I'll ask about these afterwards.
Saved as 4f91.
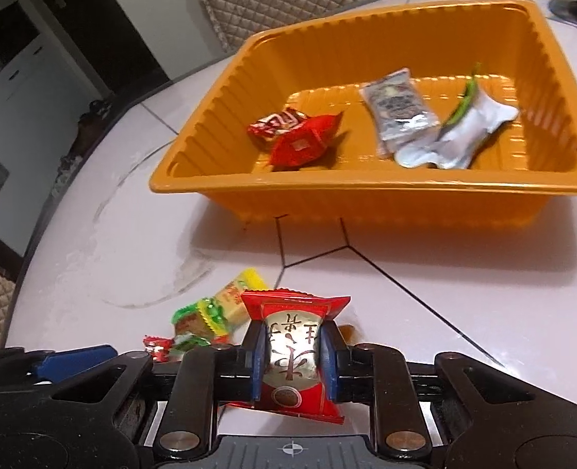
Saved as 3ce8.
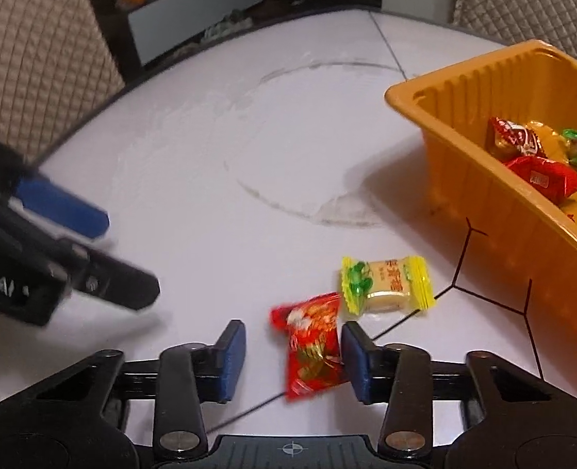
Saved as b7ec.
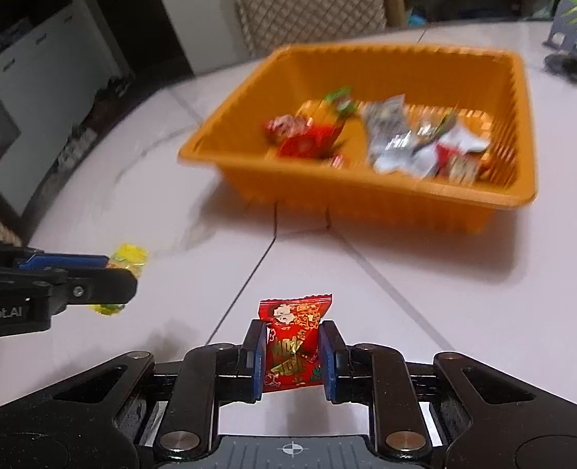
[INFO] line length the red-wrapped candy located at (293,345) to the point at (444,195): 13.6 cm
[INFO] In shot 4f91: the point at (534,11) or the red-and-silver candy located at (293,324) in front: the red-and-silver candy located at (293,324)
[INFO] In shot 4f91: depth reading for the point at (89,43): 252.6 cm
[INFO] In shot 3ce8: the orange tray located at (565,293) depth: 15.8 cm
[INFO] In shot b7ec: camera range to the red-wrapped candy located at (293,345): 13.8 cm
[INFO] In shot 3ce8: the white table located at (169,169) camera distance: 26.7 cm
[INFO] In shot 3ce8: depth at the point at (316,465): 5.2 cm
